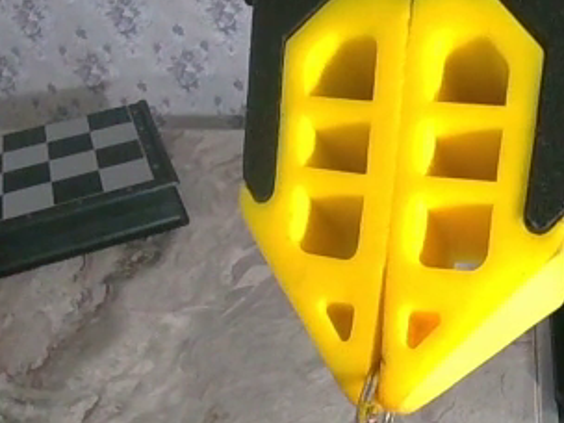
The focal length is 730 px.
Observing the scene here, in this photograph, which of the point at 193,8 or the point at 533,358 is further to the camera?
the point at 193,8

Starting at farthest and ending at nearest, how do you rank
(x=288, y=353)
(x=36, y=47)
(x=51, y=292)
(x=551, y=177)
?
(x=36, y=47) → (x=51, y=292) → (x=288, y=353) → (x=551, y=177)

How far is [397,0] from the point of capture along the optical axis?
10.6 cm

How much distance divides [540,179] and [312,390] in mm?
368

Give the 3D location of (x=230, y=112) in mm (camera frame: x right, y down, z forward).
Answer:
(-57, -114, 846)

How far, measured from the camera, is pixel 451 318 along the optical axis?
0.336 feet

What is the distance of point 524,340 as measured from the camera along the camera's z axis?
1.489 feet

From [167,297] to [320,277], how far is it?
44.6 cm

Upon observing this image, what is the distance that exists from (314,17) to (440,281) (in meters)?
0.044

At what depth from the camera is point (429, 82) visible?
0.343 feet

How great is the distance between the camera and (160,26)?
2.646 feet

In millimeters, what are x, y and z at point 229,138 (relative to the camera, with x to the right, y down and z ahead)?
(-52, -74, 742)

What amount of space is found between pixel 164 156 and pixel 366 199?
548 millimetres

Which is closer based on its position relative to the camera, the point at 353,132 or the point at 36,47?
the point at 353,132

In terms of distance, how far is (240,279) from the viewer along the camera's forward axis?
0.548 m

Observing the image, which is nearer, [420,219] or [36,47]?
[420,219]

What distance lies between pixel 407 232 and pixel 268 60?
35mm

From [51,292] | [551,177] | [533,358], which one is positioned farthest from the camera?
[51,292]

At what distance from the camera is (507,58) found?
0.099 meters

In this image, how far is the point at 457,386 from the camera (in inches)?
17.00

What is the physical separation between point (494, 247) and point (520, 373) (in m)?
0.365

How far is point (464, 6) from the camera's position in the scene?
10.2cm

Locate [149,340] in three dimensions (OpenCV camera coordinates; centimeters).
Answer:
(-9.0, 8.8, 50.7)
